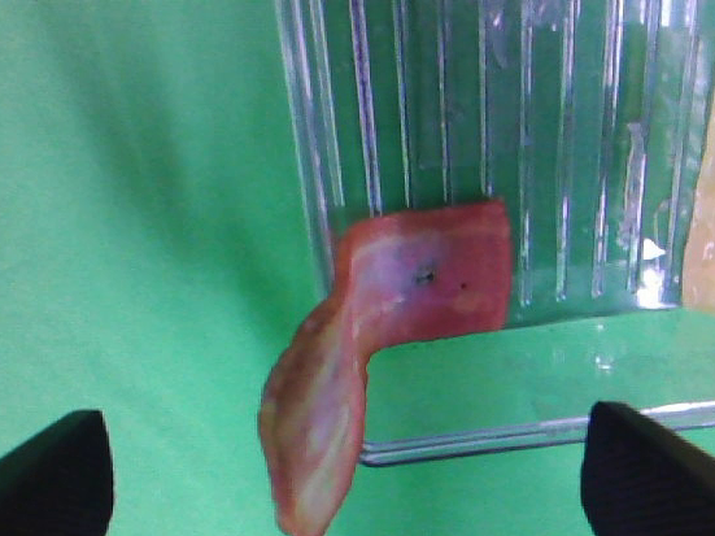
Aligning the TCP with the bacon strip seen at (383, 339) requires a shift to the right.
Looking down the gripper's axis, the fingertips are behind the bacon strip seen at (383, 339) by 2.8 in.
